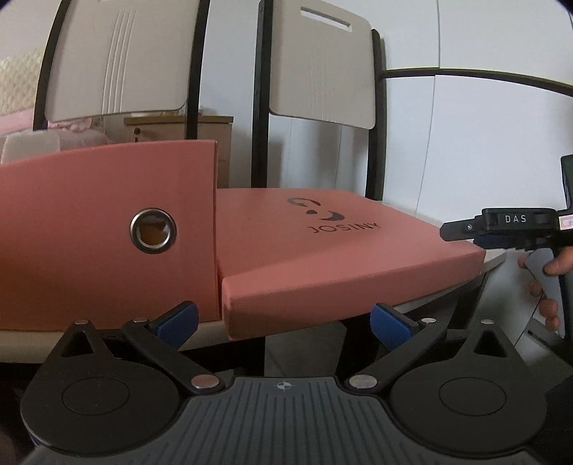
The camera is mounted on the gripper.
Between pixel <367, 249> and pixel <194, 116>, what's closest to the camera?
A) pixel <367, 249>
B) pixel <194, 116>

A

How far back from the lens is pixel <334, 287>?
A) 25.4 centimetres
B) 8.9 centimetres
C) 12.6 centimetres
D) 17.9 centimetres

D

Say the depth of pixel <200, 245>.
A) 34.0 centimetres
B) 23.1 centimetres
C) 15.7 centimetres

C

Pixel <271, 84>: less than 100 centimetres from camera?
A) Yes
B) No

A

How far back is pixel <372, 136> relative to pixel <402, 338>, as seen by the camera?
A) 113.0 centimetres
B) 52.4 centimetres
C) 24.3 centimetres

B

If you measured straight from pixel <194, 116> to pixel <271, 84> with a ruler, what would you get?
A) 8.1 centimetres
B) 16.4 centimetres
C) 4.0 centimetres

B

